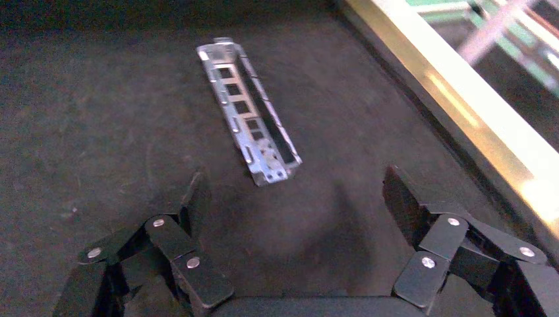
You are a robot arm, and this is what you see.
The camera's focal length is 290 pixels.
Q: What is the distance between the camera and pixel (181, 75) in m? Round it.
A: 0.23 meters
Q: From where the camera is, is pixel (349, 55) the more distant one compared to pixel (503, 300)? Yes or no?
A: Yes
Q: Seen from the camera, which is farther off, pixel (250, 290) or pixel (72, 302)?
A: Pixel (250, 290)
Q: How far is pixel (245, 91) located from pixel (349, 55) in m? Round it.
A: 0.14 meters
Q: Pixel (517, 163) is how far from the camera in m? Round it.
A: 0.27 meters
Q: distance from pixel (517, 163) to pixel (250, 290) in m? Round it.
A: 0.27 meters
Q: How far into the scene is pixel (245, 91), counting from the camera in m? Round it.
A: 0.24 meters
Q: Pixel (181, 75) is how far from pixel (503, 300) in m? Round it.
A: 0.24 meters
